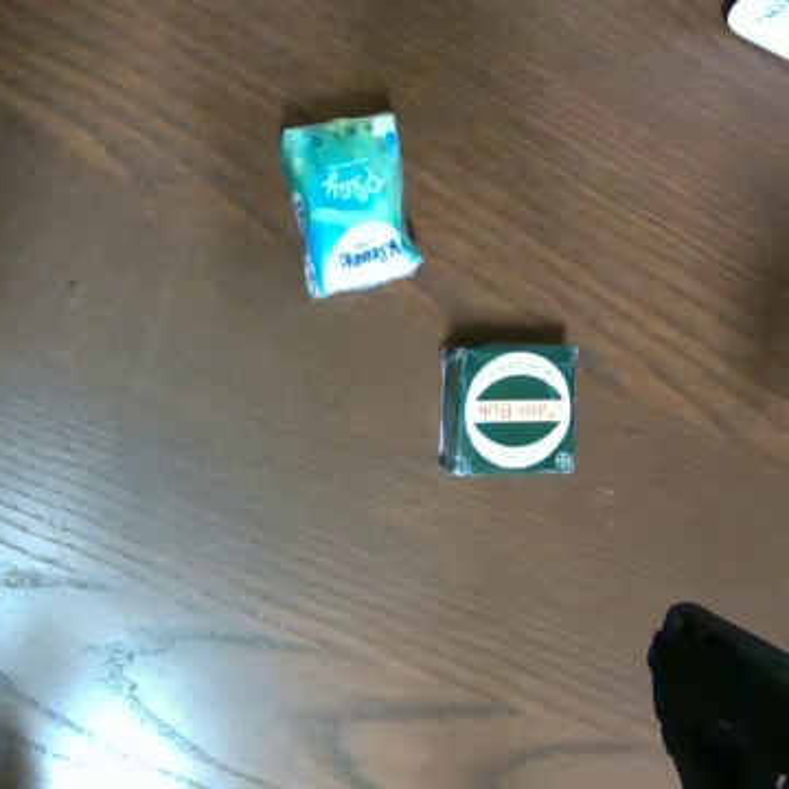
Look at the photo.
Tell me if the small green box at (509,382) is wider than 0.1 meters.
(A) Yes (B) No
Answer: B
How far from the camera would you say the small green box at (509,382) is?
(A) 1.137 meters (B) 0.511 meters (C) 0.342 meters (D) 0.762 meters
Answer: C
